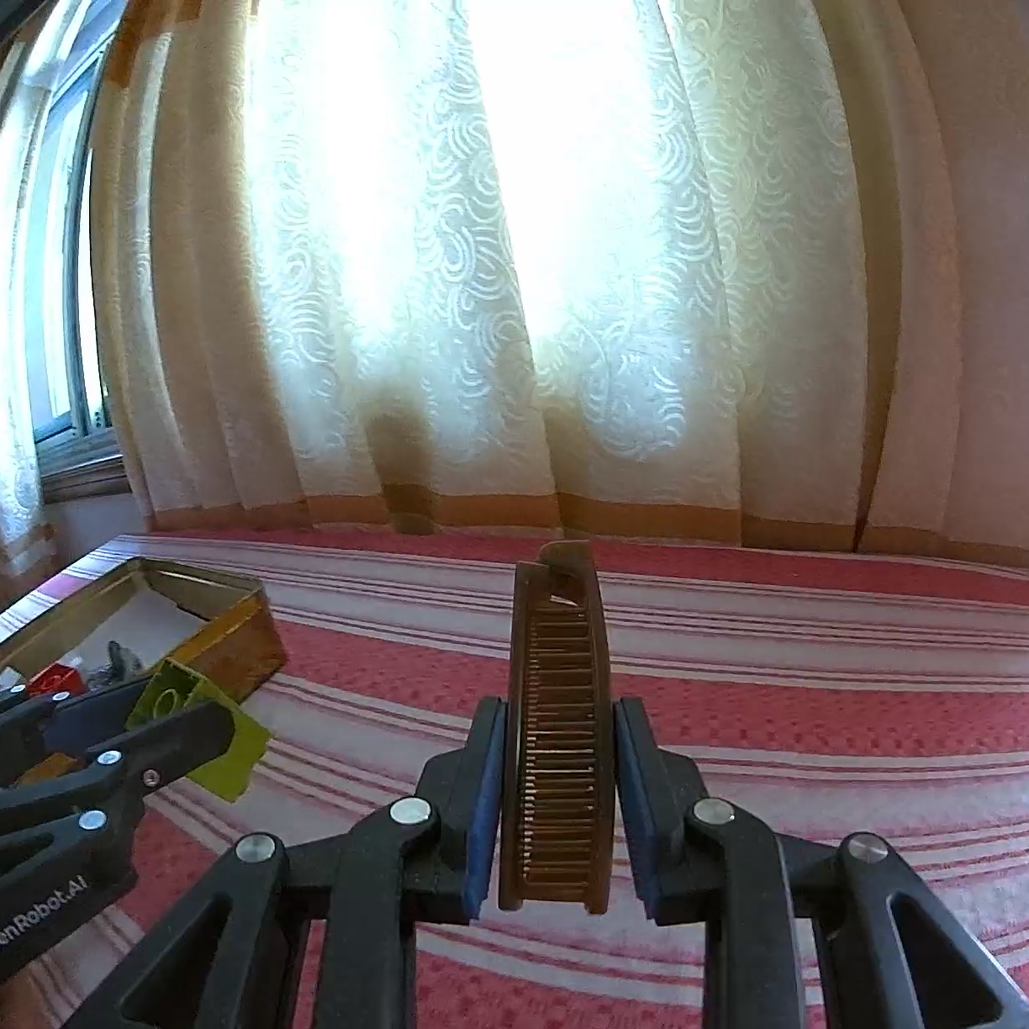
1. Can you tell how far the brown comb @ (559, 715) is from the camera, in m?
Looking through the camera, the brown comb @ (559, 715) is about 0.116 m away.
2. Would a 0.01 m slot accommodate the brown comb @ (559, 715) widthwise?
No.
